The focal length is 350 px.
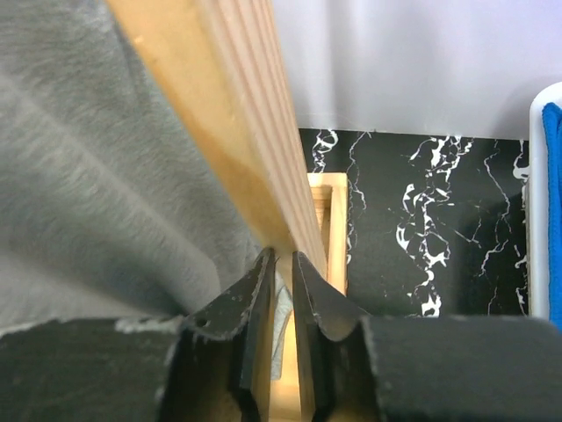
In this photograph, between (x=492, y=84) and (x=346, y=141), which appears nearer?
(x=492, y=84)

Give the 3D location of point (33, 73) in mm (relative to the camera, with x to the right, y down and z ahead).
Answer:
(-80, -45, 108)

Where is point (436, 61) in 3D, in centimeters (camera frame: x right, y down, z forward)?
(14.2, -14.2, 31.7)

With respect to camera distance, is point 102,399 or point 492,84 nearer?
point 102,399

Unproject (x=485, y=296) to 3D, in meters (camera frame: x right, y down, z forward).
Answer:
(0.185, 0.075, 0.314)

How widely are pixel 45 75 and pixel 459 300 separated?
340 mm

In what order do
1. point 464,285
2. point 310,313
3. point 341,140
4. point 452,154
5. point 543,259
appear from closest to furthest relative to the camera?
point 310,313 < point 543,259 < point 464,285 < point 452,154 < point 341,140

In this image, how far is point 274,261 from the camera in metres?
0.141

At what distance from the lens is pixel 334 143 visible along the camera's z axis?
0.421 m

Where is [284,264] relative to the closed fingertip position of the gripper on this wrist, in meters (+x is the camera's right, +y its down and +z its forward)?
(0.002, 0.002, 0.002)

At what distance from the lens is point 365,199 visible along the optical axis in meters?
0.380

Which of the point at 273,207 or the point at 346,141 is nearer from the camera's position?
the point at 273,207

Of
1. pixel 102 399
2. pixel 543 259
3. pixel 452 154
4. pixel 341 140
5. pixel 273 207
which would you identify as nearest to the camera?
pixel 102 399

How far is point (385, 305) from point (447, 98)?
0.220 metres

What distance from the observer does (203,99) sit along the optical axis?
7.3cm

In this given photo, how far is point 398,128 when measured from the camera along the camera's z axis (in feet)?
1.335

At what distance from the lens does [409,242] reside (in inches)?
13.75

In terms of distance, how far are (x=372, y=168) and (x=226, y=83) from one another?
0.347m

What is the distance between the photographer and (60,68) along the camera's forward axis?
0.116 m

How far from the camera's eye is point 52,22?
4.35 inches

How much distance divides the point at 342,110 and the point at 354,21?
112 mm

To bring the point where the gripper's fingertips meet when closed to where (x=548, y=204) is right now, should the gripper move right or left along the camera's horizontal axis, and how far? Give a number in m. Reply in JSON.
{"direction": "right", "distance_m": 0.185}

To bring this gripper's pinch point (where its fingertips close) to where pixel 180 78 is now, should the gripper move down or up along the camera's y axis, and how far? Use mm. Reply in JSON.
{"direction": "up", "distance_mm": 46}

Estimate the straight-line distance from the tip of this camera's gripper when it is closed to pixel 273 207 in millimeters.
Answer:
44

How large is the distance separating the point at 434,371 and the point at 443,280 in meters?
0.330

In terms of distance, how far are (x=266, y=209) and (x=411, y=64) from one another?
0.286 metres

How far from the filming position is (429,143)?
15.65 inches
